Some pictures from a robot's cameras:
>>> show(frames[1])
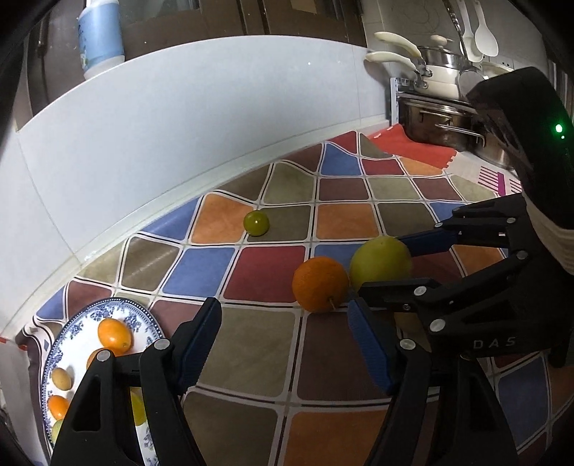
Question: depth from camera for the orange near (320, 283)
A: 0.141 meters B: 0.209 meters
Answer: A

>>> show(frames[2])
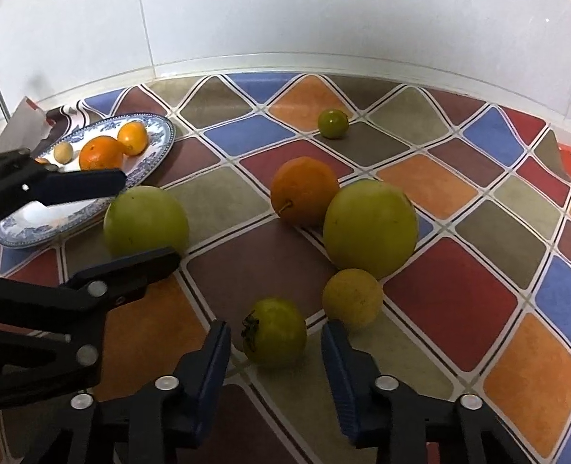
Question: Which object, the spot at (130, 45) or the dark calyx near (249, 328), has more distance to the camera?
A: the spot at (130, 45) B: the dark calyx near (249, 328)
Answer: A

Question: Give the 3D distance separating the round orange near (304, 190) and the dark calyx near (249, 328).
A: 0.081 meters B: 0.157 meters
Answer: A

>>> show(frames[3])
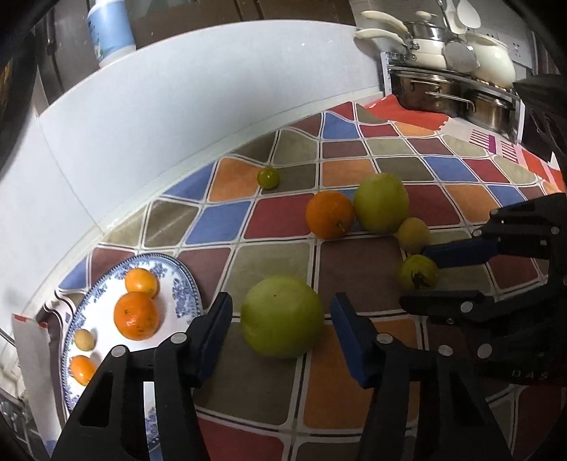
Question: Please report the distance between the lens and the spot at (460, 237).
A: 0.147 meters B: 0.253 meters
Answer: A

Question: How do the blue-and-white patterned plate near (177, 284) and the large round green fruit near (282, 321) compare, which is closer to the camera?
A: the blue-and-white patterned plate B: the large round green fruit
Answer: B

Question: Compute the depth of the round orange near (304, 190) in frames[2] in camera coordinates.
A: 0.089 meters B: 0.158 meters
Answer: B

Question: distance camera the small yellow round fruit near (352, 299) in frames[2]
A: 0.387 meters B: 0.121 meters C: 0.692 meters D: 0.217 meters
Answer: B

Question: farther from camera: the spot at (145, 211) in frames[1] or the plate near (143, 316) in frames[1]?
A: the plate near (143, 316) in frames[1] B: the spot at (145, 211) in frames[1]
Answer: B

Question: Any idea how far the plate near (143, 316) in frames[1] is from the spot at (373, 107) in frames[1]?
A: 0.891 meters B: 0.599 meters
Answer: B

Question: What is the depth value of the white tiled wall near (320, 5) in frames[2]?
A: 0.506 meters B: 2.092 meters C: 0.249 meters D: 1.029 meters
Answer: C

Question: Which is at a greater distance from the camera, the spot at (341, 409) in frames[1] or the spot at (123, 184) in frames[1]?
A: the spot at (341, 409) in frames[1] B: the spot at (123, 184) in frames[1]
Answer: B

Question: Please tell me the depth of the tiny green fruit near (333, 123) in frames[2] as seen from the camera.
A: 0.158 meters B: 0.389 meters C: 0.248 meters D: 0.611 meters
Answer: C

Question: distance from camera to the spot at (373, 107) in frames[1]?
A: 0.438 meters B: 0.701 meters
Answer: A

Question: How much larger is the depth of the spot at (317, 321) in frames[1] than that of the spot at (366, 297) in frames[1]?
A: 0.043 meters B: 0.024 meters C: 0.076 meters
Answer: B

